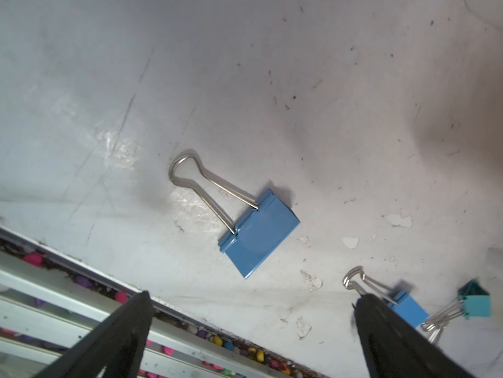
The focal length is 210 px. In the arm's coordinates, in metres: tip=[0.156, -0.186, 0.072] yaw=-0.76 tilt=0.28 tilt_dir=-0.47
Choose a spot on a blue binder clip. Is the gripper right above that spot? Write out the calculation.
Blue binder clip: pixel (250, 240)
Going straight down, the gripper lands at: (235, 233)
Gap right in the picture ≈ 0.008 m
Gap up in the picture ≈ -0.004 m
Picture right, in the arm's axes = (cos(yaw), sin(yaw)) = (cos(-0.76), sin(-0.76)) = (0.725, -0.689)
Picture up, in the arm's axes = (-sin(yaw), cos(yaw)) = (0.689, 0.725)
Move = gap right · picture right + gap up · picture up = 0.008 · (0.725, -0.689) + (-0.004) · (0.689, 0.725) = (0.003, -0.008) m
Target = tip + move = (0.156, -0.186) + (0.003, -0.008) = (0.159, -0.194) m
Distance to move = √(0.003² + (-0.008)²) = 0.009 m
Lined up (within 0.02 m)? 0.009 < 0.02, so yes
